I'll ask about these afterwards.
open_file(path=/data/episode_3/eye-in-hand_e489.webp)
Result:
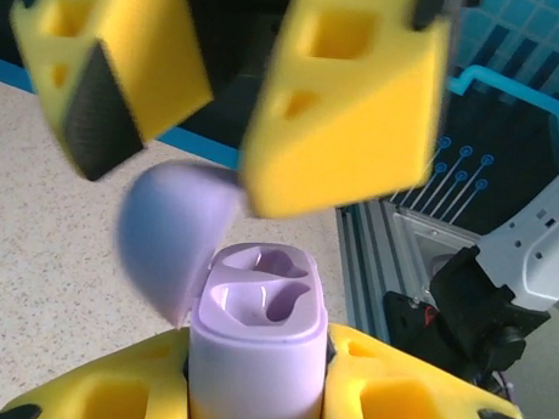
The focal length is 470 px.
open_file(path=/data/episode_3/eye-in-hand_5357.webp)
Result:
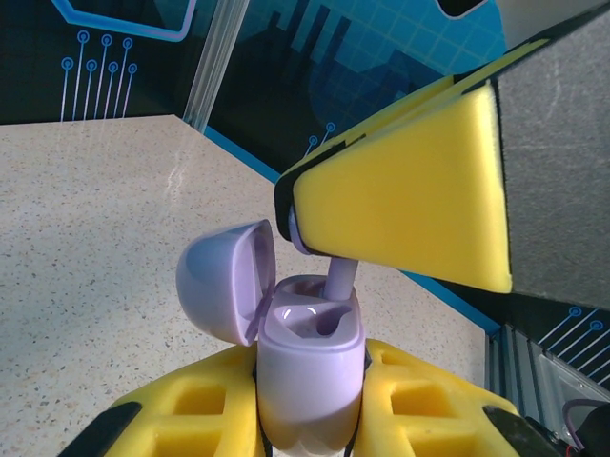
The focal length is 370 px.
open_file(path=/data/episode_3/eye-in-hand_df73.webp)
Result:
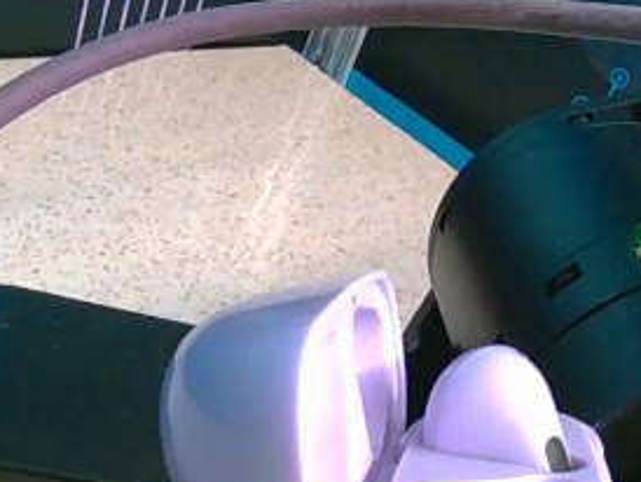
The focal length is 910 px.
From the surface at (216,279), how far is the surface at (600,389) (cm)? Around 45.8 cm.
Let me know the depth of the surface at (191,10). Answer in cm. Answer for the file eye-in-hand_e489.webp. Maybe 11.9 cm.
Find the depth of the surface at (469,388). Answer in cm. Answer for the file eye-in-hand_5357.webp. Its depth is about 6.7 cm.
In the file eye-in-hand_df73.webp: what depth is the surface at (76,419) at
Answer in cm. The camera is 12.6 cm from the surface at (76,419).
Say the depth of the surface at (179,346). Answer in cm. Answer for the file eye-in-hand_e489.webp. Roughly 7.9 cm from the viewpoint.
